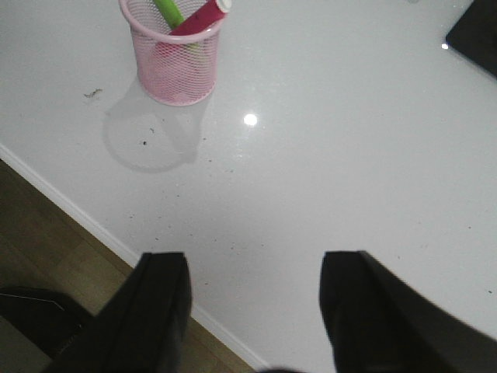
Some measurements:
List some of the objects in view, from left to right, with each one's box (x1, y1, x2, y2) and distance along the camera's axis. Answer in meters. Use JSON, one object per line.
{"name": "pink mesh pen cup", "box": [120, 0, 223, 106], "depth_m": 0.341}
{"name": "black rectangular object", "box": [446, 0, 497, 77], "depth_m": 0.492}

